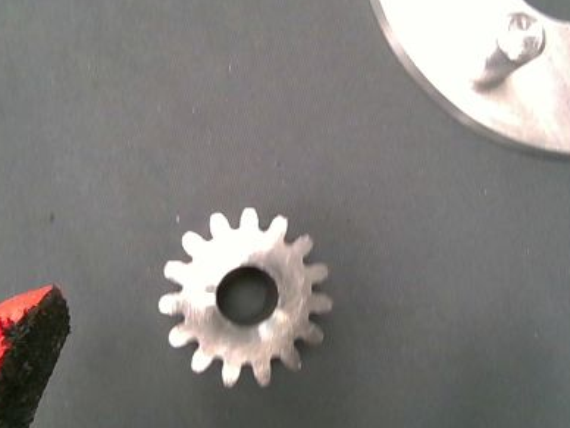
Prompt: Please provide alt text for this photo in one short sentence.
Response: A metal gear lies on a dark grey surface near a round metal plate with an upright pin.

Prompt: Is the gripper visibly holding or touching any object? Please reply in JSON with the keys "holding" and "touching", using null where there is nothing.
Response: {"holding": null, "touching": null}

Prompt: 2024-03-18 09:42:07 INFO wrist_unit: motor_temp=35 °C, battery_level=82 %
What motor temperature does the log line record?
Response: 35 °C

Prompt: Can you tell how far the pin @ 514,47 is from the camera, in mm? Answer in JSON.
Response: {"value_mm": 146}

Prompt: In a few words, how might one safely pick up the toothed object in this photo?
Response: Grip it gently across its outer edges.

